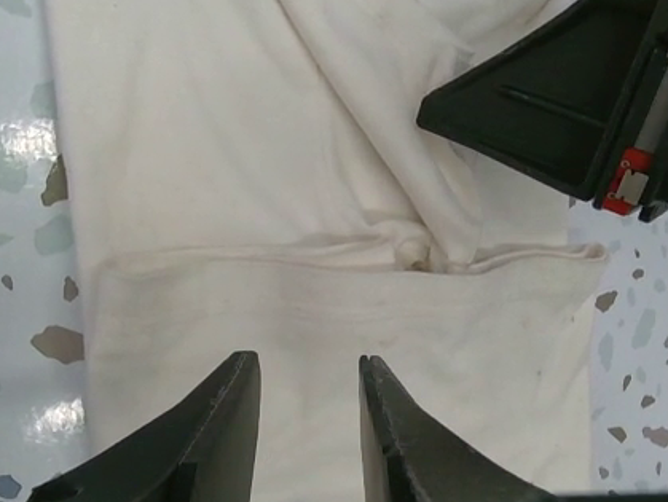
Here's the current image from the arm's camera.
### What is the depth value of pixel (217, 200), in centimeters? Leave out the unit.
24.4

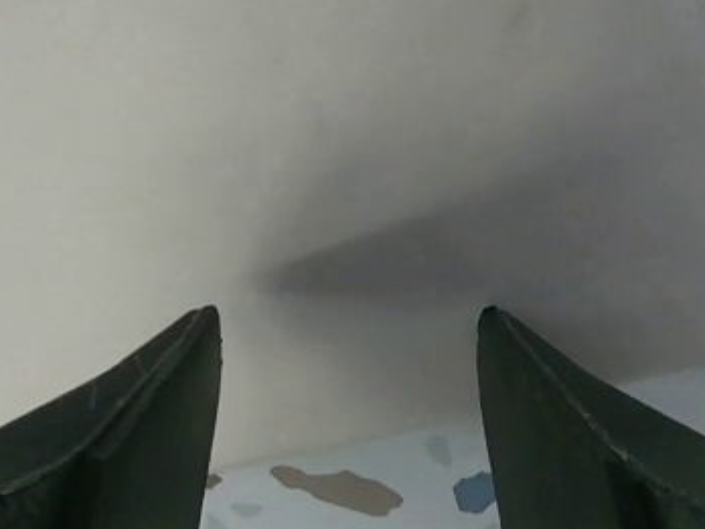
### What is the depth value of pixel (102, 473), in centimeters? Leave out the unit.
8.0

